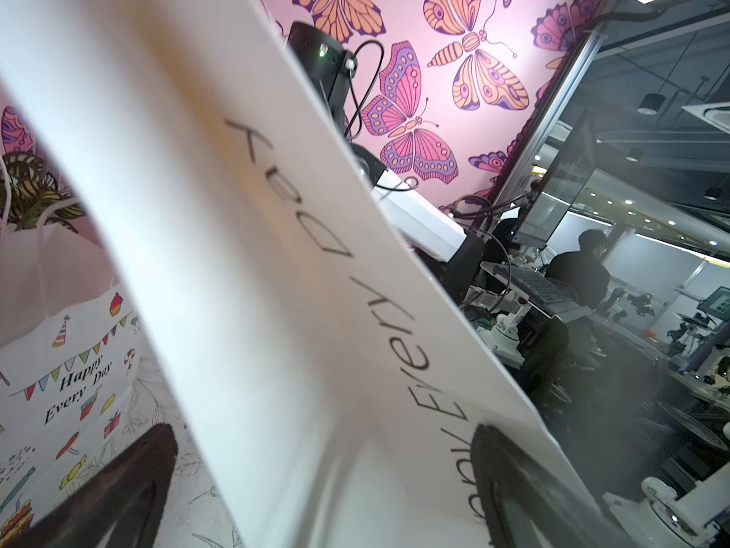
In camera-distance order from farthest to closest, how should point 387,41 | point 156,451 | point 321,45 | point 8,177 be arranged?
1. point 387,41
2. point 8,177
3. point 321,45
4. point 156,451

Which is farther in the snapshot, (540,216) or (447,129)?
(447,129)

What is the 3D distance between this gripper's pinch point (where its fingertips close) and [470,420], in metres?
0.043

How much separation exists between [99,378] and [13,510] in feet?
0.419

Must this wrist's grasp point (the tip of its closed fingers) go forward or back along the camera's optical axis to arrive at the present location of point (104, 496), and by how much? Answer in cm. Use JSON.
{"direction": "back", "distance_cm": 3.7}

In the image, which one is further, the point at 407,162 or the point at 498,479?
the point at 407,162

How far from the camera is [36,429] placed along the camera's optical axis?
255 mm

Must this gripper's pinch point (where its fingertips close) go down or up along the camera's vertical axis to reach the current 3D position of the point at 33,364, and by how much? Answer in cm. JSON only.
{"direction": "down", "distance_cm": 2.4}

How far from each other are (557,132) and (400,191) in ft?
1.691

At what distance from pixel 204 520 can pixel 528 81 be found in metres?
0.912

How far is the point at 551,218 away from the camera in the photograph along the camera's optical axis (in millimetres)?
673

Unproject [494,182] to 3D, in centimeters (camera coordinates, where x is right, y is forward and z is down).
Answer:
(28.5, 73.2, -19.4)

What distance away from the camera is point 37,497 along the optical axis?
0.976ft

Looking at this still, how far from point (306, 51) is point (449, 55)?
1.562 feet

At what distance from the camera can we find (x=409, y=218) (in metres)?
0.405

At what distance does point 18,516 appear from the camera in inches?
10.97

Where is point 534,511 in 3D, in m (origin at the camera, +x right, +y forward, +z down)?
(0.039, 0.079, 0.052)

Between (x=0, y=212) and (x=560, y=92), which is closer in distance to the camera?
(x=0, y=212)

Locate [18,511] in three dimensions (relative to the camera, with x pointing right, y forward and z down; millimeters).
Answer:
(-353, 274, 227)

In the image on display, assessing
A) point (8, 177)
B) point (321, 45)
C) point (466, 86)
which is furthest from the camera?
point (466, 86)

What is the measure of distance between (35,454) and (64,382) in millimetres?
68

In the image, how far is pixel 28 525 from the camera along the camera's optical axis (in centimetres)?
29.9

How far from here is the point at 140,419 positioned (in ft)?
1.507

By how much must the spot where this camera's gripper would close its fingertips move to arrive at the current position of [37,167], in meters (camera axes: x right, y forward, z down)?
(-0.521, 0.338, -0.212)

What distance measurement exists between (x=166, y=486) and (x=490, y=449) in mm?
94

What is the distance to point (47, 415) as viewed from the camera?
0.262 m

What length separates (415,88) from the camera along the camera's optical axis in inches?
25.62
